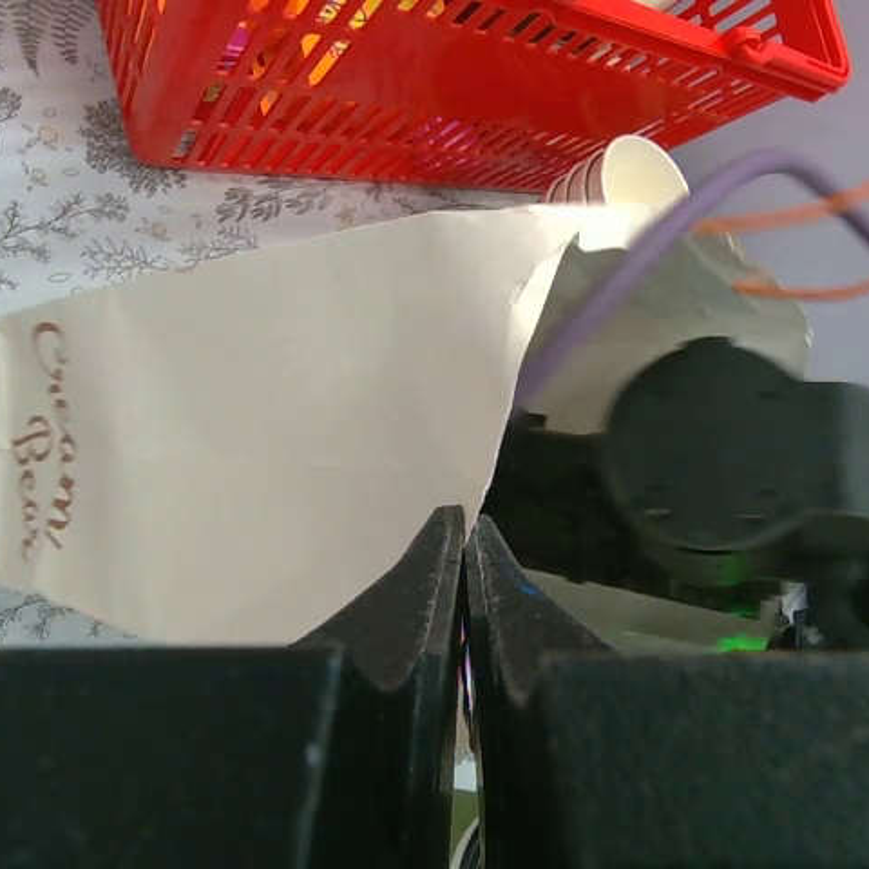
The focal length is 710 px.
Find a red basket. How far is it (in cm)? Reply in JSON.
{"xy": [422, 91], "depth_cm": 38.6}
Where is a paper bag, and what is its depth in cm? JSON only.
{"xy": [229, 435], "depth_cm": 19.7}
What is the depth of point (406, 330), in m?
0.162
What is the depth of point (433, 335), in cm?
15.8
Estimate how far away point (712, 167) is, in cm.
78.8
